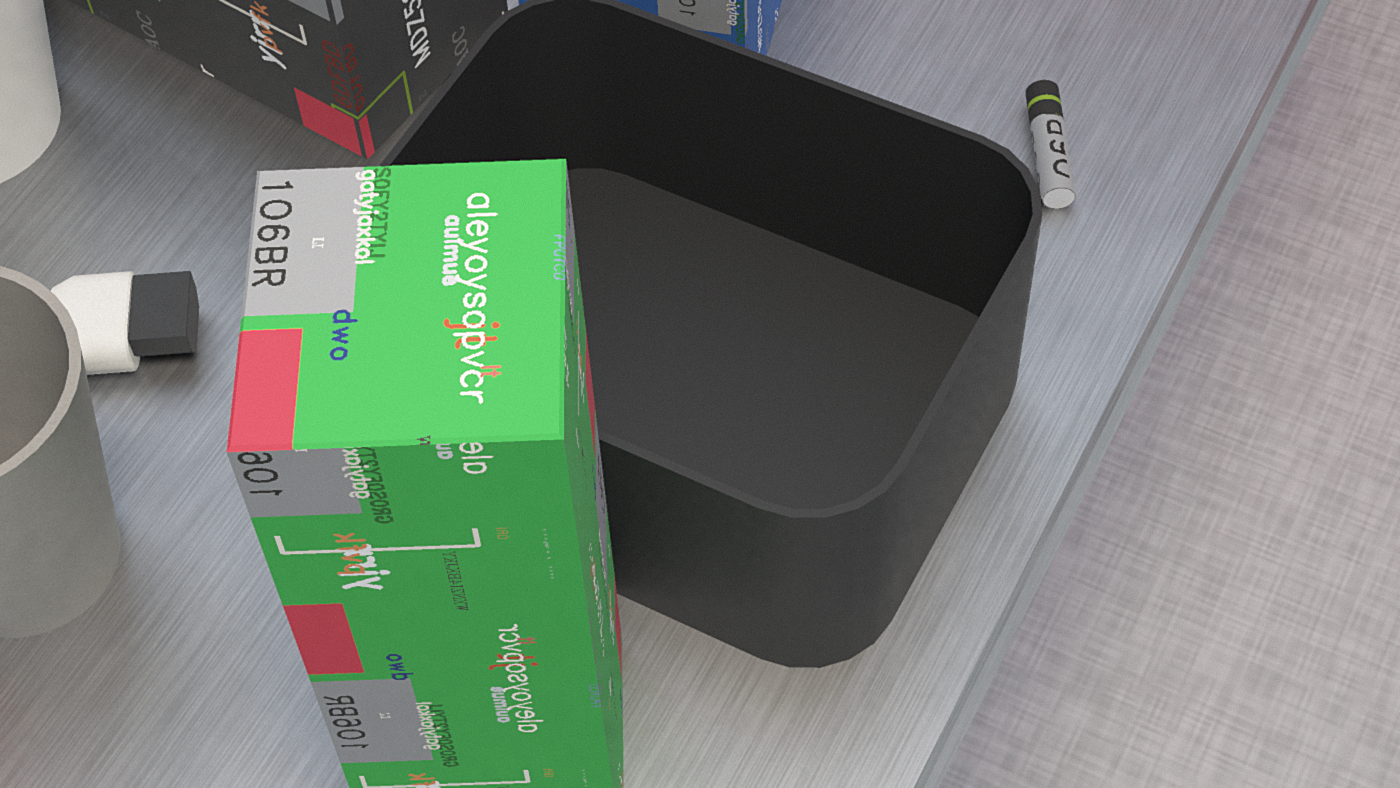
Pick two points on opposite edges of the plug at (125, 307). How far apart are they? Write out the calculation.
Physical span ~ 3.0 cm
Edges: (123, 272), (130, 370)
Apparent span = sqrt((130 - 123)**2 + (370 - 272)**2) = 98 px
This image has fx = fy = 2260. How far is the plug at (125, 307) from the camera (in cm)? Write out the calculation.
Distance = focal length * physical span / apparent span = 2260 * 3.0 / 98 = 69.2 cm
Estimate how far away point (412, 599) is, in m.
0.452
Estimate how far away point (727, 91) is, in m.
0.641
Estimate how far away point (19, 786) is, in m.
0.589
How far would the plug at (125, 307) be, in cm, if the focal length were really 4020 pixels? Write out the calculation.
Distance = focal length * physical span / apparent span = 4020 * 3.0 / 98 = 123.1 cm
